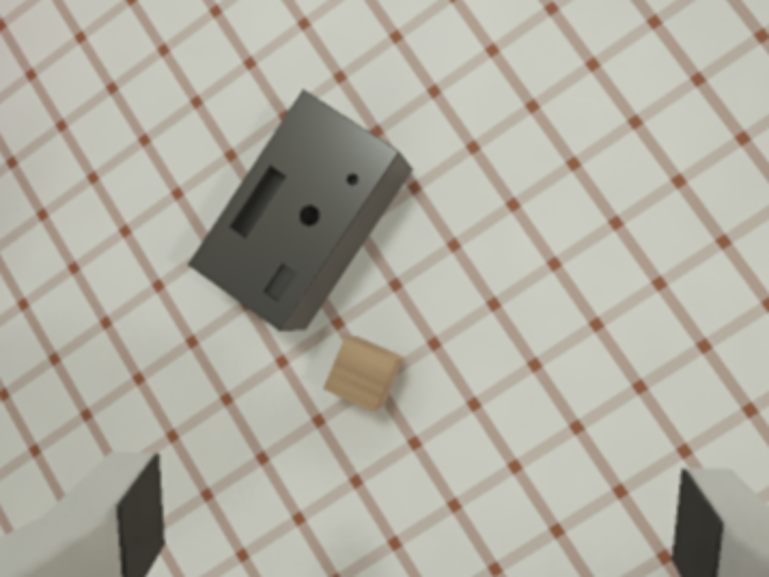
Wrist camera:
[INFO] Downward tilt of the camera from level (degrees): 79
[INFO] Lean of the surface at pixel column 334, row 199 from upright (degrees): 90
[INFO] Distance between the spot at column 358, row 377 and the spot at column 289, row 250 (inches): 2
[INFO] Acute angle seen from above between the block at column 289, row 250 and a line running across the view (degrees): 56
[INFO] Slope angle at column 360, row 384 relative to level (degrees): 0
